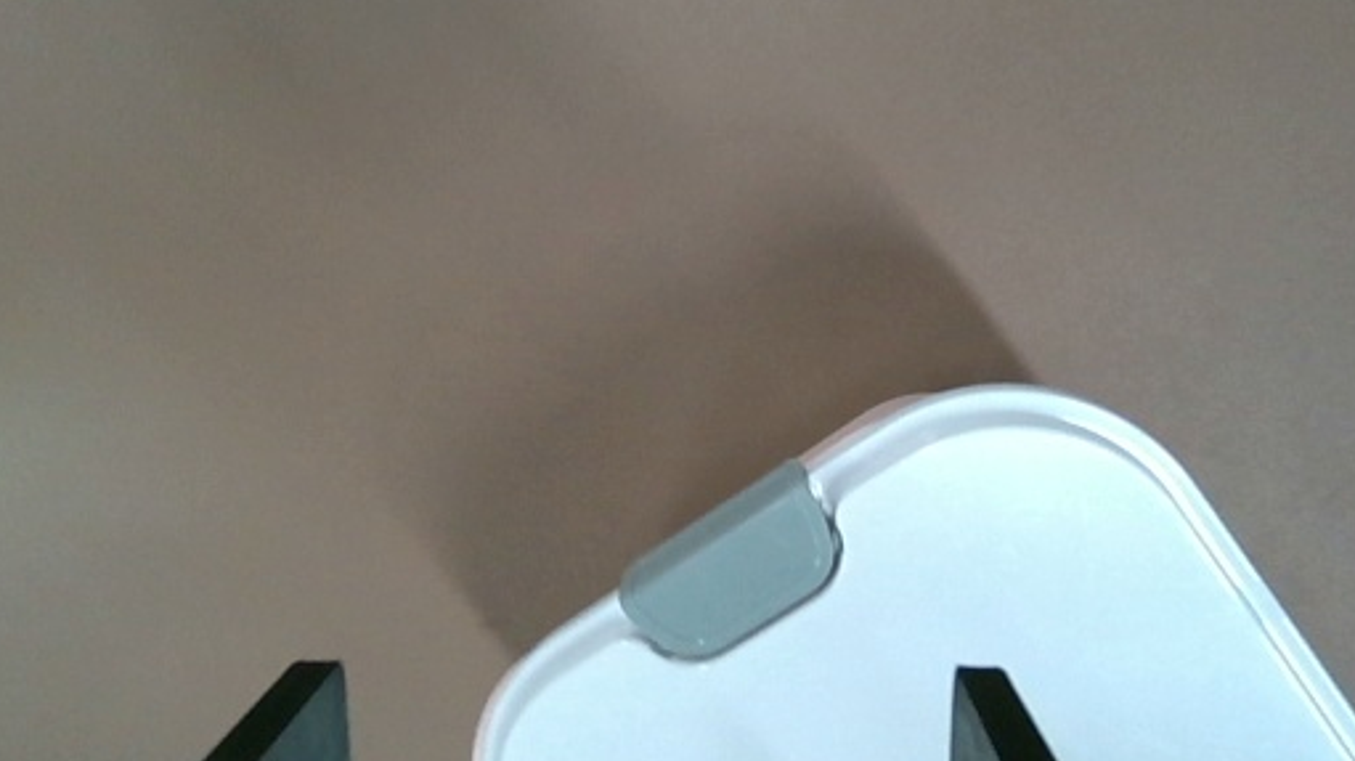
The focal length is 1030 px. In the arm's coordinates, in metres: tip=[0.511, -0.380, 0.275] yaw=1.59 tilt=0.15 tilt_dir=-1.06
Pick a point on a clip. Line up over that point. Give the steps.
Clip: pixel (733, 560)
Going straight down, the gripper lands at: (773, 376)
Offset right in the image ≈ 0.000 m
Offset up in the image ≈ -0.020 m
Image right, in the arm's axes = (cos(yaw), sin(yaw)) = (cos(1.59), sin(1.59)) = (-0.019, 1.000)
Image up, in the arm's axes = (-sin(yaw), cos(yaw)) = (-1.000, -0.019)
Move = offset right × image right + offset up × image up = 0.000 × (-0.019, 1.000) + (-0.020) × (-1.000, -0.019) = (0.020, 0.000) m
Goal = tip + move = (0.511, -0.380) + (0.020, 0.000) = (0.531, -0.380) m
Distance to move = √(0.020² + 0.000²) = 0.02000 m
Lined up before the move (within 0.02 m)? 0.02000 ≥ 0.02, so no
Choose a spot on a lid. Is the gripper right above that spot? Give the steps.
Lid: pixel (1054, 589)
Going straight down, the gripper lands at: (773, 376)
Offset right in the image ≈ 0.087 m
Offset up in the image ≈ -0.029 m
Image right, in the arm's axes = (cos(yaw), sin(yaw)) = (cos(1.59), sin(1.59)) = (-0.019, 1.000)
Image up, in the arm's axes = (-sin(yaw), cos(yaw)) = (-1.000, -0.019)
Move = offset right × image right + offset up × image up = 0.087 × (-0.019, 1.000) + (-0.029) × (-1.000, -0.019) = (0.027, 0.088) m
Goal = tip + move = (0.511, -0.380) + (0.027, 0.088) = (0.538, -0.292) m
Distance to move = √(0.027² + 0.088²) = 0.092 m
Lined up (within 0.02 m)? 0.092 ≥ 0.02, so no
